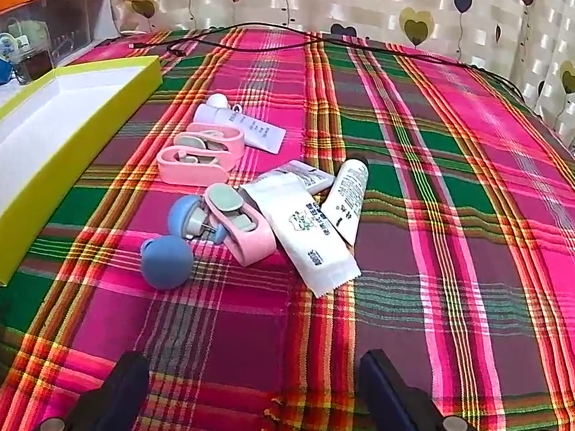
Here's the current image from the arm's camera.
- Would the blue ball at x=167, y=260 make it through a 1 cm-wide passage? Return a boolean.
- False
- Depth of the plaid cloth from the viewer?
- 16.2 cm
